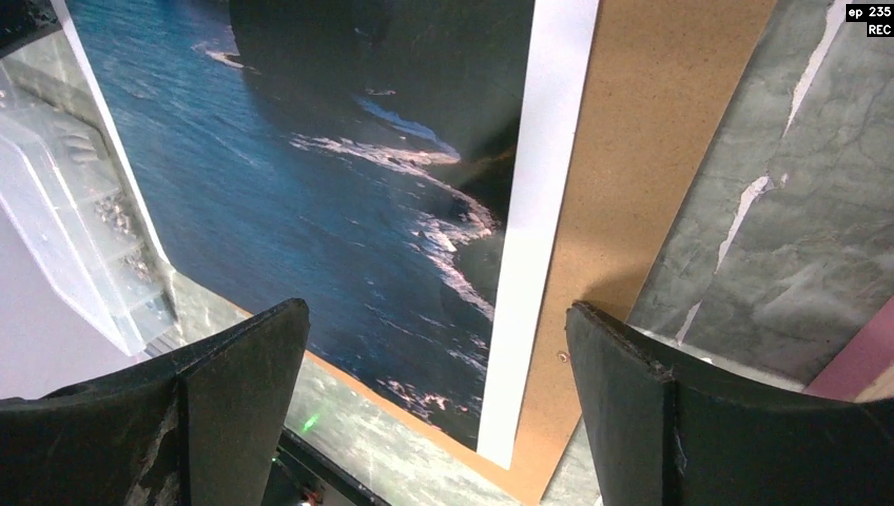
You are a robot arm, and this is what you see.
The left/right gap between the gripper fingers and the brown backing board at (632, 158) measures 2 inches right.
